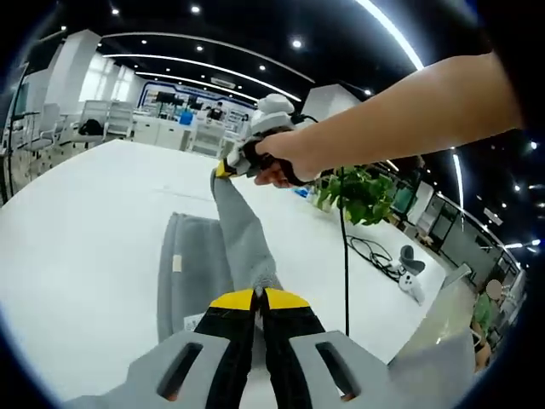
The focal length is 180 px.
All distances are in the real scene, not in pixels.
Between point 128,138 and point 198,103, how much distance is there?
399.4 cm

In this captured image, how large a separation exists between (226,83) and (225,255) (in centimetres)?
658.6

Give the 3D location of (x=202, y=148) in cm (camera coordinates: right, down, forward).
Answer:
(-96.2, -89.1, 247.4)

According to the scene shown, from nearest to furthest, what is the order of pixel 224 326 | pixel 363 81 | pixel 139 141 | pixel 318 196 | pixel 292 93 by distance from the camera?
1. pixel 224 326
2. pixel 318 196
3. pixel 139 141
4. pixel 363 81
5. pixel 292 93

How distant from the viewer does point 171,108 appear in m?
4.465

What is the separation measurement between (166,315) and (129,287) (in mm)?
70

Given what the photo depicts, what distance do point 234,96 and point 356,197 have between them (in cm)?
635.6

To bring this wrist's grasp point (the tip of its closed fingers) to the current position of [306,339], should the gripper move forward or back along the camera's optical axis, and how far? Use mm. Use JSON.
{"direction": "back", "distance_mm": 70}

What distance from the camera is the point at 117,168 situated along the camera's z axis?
0.470 meters

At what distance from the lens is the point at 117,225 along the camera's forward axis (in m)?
0.273

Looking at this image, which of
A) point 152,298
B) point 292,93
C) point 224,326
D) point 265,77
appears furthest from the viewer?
point 292,93

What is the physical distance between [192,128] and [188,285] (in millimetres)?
2831

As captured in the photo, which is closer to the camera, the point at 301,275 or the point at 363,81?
the point at 301,275

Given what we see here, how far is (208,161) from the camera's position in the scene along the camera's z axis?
96.3 centimetres

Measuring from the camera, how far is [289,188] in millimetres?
1067

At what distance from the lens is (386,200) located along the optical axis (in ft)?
2.203

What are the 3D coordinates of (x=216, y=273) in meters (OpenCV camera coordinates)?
(-0.087, 0.113, 0.292)

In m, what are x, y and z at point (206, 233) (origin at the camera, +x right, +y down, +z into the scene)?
(-0.135, 0.054, 0.386)

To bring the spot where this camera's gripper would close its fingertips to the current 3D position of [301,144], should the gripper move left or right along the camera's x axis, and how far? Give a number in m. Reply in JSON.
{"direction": "right", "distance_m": 0.047}

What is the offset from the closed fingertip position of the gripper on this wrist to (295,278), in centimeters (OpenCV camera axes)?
(6.4, 9.8, 23.8)

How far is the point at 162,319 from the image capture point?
172mm

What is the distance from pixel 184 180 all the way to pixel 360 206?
26.96 inches

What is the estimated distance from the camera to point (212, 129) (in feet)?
8.083

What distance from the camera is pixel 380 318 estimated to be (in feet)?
0.994

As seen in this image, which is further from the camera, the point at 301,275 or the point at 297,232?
the point at 297,232

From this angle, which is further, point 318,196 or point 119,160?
point 318,196

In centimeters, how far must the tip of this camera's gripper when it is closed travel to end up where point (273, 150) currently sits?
18.7
